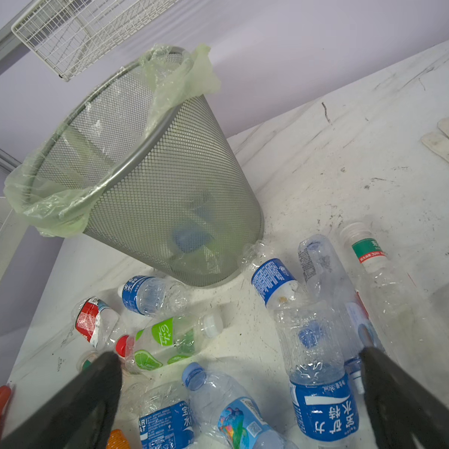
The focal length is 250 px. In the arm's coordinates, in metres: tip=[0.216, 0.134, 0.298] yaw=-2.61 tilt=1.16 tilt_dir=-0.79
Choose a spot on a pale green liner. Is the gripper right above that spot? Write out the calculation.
Pale green liner: pixel (186, 81)
Where the gripper would land: (340, 391)
Offset right in the image ~ -0.053 m
Offset up in the image ~ 0.233 m
Image right, in the arm's axes = (cos(yaw), sin(yaw)) = (cos(-2.61), sin(-2.61)) = (-0.862, -0.507)
Image up, in the arm's axes = (-sin(yaw), cos(yaw)) = (0.507, -0.862)
Move = offset right * image right + offset up * image up = -0.053 * (-0.862, -0.507) + 0.233 * (0.507, -0.862) = (0.164, -0.174) m
Goal = tip + move = (0.216, 0.134) + (0.164, -0.174) = (0.380, -0.040) m
Distance to move = sqrt(0.164**2 + (-0.174)**2) = 0.239 m
Lined up (within 0.02 m)? 0.239 >= 0.02, so no
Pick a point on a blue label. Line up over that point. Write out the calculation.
Blue label: pixel (321, 408)
Where the gripper would land: (340, 391)
Offset right in the image ~ -0.020 m
Offset up in the image ~ -0.013 m
Image right, in the arm's axes = (cos(yaw), sin(yaw)) = (cos(-2.61), sin(-2.61)) = (-0.862, -0.507)
Image up, in the arm's axes = (-sin(yaw), cos(yaw)) = (0.507, -0.862)
Move = offset right * image right + offset up * image up = -0.020 * (-0.862, -0.507) + (-0.013) * (0.507, -0.862) = (0.011, 0.021) m
Goal = tip + move = (0.216, 0.134) + (0.011, 0.021) = (0.227, 0.155) m
Distance to move = sqrt(0.011**2 + 0.021**2) = 0.024 m
Lined up before the move (within 0.02 m)? 0.024 >= 0.02, so no
